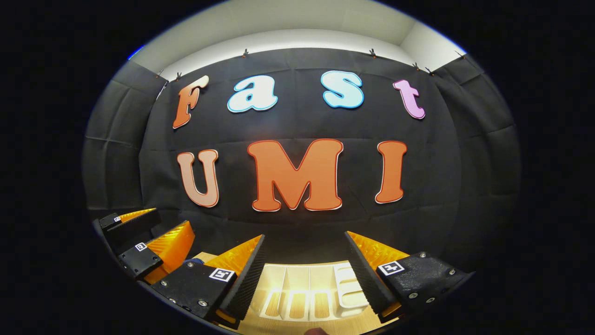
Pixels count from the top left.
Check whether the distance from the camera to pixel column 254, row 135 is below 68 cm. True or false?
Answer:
True.
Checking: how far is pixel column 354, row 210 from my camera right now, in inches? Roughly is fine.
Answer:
22 in.
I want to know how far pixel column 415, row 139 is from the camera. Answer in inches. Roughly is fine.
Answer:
21 in.
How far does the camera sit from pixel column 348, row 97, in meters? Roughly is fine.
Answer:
0.52 m.
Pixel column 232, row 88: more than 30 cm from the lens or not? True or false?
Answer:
True.
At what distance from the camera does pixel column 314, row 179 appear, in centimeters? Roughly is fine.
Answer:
54 cm.
